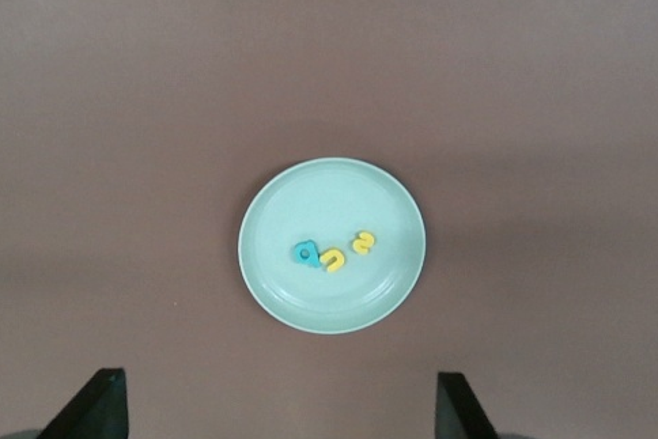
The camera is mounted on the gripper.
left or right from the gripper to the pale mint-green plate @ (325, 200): Right
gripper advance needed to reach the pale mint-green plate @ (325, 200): 40.4 cm
